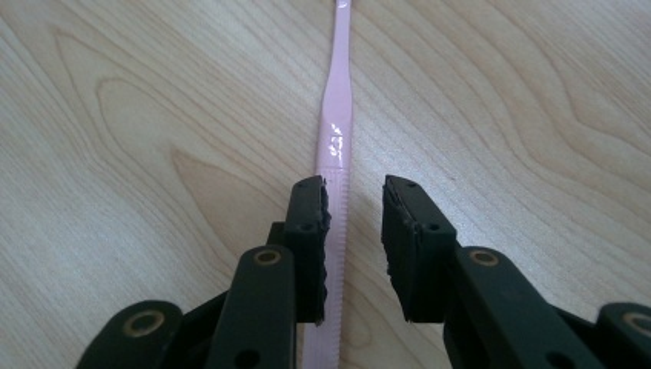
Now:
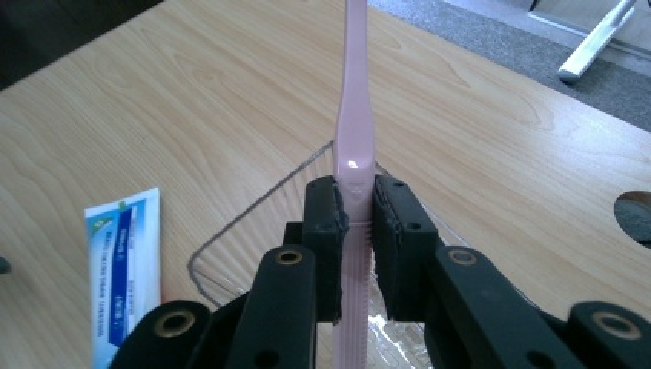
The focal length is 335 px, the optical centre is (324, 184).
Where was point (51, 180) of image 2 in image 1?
out of view
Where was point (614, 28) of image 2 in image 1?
out of view
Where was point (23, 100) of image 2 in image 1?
out of view
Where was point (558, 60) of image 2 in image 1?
out of view
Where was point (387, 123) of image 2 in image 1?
out of view
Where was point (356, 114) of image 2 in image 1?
moved
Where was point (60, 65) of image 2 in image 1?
out of view
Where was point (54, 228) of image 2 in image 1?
out of view
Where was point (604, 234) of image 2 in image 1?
out of view
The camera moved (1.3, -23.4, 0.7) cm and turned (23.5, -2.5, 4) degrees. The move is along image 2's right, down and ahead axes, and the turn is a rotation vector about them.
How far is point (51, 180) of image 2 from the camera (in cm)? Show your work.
In image 1: out of view, so can't triangulate
Depth ≈ 29.5 cm
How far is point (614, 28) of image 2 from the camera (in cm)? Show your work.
In image 1: out of view, so can't triangulate
Depth ≈ 119.1 cm
